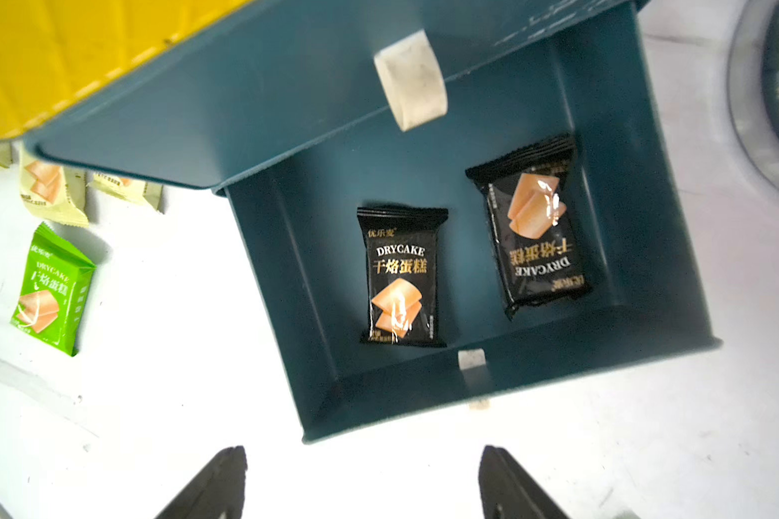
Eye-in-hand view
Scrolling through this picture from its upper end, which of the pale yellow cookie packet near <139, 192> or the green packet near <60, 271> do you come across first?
the pale yellow cookie packet
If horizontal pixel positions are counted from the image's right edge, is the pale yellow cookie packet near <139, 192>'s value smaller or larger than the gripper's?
larger
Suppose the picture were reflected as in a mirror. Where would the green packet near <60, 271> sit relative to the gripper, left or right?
right
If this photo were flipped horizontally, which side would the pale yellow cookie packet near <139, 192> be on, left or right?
right
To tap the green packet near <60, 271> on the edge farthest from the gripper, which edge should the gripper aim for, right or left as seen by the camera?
left
